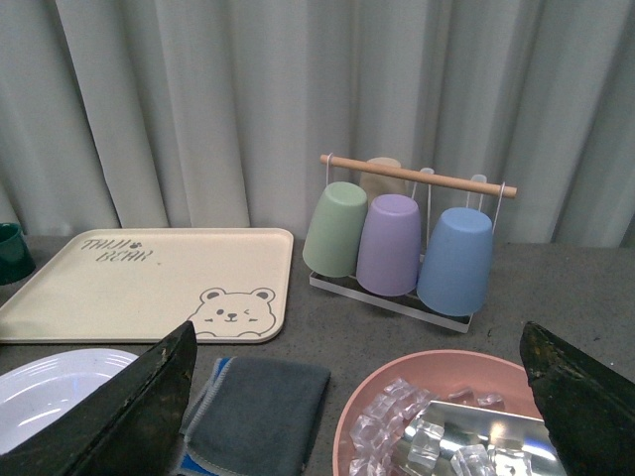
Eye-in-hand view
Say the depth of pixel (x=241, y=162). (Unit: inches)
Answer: 25.8 in.
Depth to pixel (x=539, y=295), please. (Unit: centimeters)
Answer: 56.2 cm.
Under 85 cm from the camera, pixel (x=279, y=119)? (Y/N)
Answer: Y.
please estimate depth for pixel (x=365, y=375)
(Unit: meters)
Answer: 0.438 m.
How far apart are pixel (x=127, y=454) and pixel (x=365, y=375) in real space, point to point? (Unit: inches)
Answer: 15.5 in.
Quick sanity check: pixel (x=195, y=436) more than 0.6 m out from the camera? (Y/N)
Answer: N.
